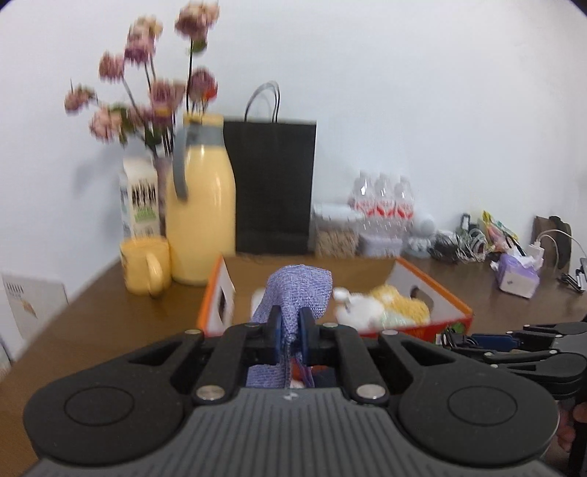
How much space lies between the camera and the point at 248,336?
0.312 ft

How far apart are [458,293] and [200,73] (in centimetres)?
70.7

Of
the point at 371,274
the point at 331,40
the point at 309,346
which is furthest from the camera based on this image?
the point at 331,40

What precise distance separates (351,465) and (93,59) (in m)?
0.993

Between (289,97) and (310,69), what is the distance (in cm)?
10.3

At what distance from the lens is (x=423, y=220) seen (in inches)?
28.70

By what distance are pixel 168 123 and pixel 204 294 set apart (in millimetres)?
347

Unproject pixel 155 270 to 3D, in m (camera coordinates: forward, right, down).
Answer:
(0.397, -0.217, 0.040)

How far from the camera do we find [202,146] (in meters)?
0.446

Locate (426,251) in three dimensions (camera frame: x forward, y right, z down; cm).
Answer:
(77.1, 41.3, 1.8)

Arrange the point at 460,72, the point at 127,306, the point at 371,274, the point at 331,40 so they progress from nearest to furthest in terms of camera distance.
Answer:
the point at 127,306 → the point at 371,274 → the point at 331,40 → the point at 460,72

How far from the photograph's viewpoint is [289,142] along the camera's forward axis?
580mm

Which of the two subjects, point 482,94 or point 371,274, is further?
point 482,94

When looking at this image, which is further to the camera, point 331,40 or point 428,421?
point 331,40

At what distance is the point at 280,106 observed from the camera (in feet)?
2.142

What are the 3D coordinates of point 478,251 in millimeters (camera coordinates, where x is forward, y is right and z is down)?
(742, 609, 20)

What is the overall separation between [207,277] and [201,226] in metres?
0.096

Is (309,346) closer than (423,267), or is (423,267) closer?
(309,346)

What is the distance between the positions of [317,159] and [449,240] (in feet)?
1.529

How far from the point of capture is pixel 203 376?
0.065m

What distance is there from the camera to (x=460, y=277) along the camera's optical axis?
1.966 feet

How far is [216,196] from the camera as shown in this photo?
0.470 meters

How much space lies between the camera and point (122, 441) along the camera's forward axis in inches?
1.42
